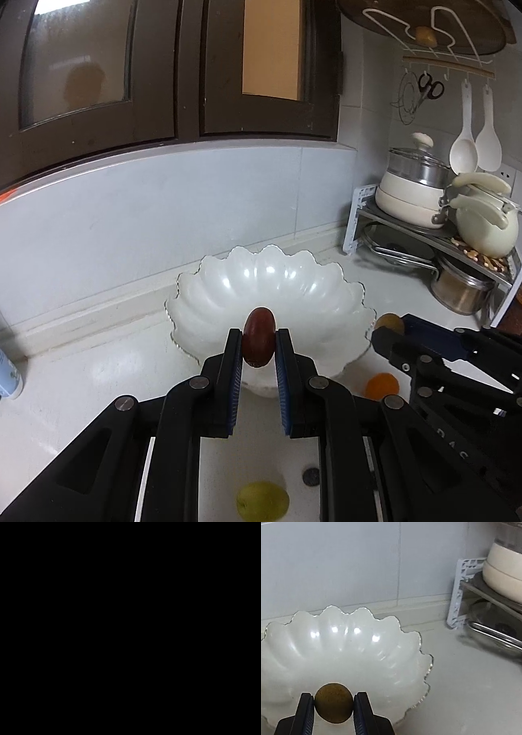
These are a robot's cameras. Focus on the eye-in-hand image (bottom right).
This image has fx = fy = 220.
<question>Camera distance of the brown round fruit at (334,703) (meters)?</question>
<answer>0.110 m</answer>
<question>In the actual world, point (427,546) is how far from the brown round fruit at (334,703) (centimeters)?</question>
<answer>42.5 cm</answer>
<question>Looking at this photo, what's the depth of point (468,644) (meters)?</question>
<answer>0.482 m</answer>
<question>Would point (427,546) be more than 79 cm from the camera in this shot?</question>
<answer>No</answer>
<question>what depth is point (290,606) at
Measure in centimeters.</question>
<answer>39.8 cm</answer>
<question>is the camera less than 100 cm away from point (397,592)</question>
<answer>Yes</answer>
